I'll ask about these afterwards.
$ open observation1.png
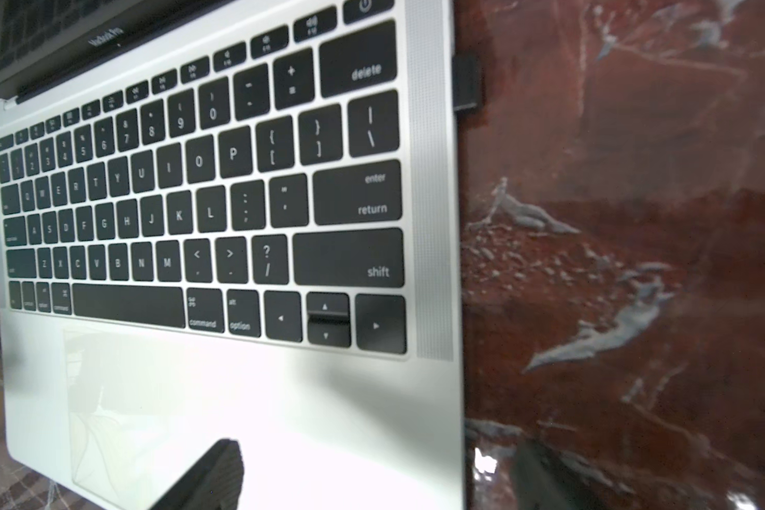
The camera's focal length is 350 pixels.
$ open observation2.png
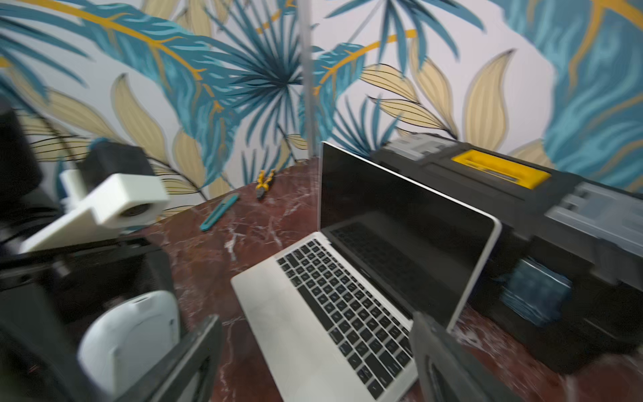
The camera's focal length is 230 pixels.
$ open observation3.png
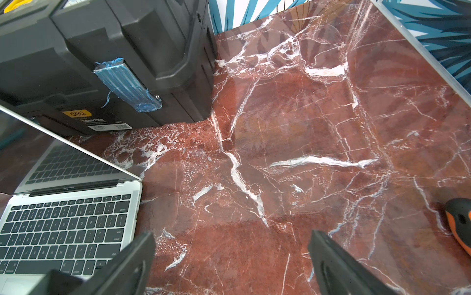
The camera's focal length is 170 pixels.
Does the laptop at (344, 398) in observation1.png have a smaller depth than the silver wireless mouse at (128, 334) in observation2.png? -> yep
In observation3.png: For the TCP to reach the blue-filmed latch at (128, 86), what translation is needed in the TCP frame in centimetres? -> 13.0 cm to the left, then 5.7 cm up, then 14.9 cm forward
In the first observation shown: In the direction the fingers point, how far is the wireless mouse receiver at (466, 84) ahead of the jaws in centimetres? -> 4.1 cm
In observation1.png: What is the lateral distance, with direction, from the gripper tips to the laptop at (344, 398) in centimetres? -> 1.1 cm to the left
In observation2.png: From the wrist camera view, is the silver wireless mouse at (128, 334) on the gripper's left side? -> yep
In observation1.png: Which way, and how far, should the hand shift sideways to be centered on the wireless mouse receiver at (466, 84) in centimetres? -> 2.3 cm to the right
